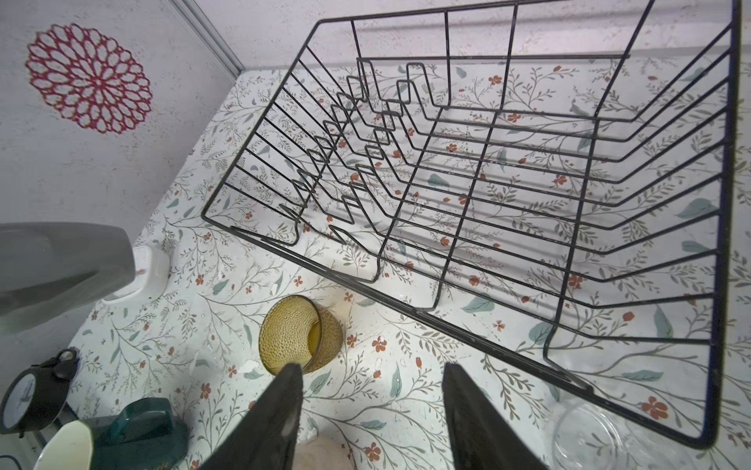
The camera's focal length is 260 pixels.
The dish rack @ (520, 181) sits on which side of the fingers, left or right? right
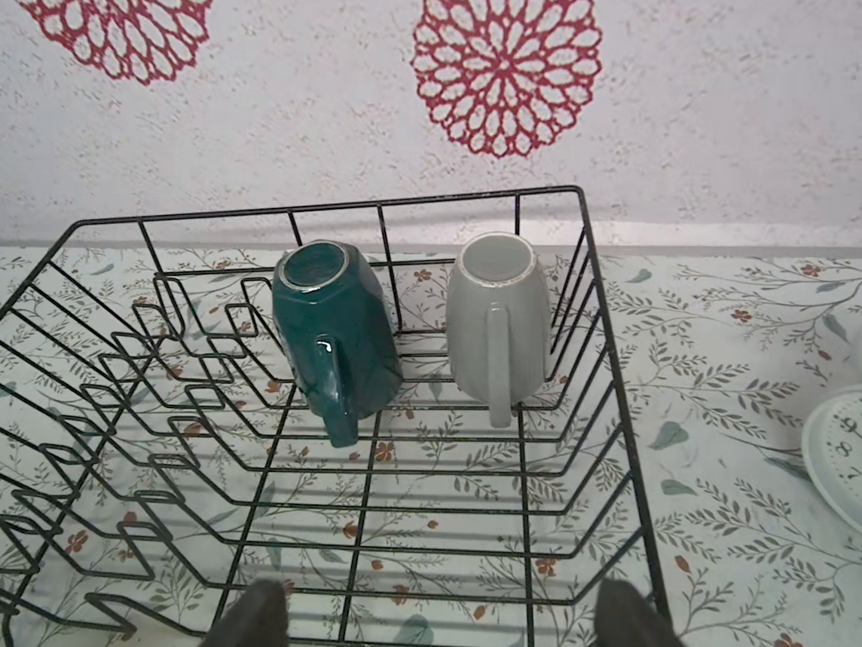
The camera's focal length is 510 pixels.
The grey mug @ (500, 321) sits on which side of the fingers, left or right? right
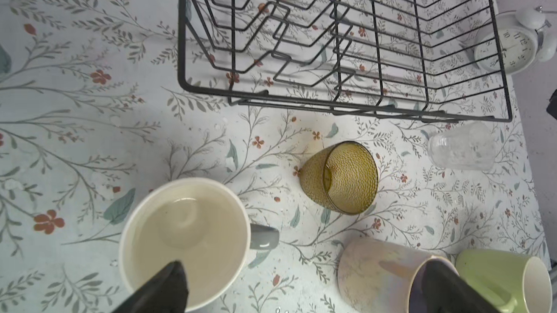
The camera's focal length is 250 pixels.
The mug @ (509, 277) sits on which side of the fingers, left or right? right
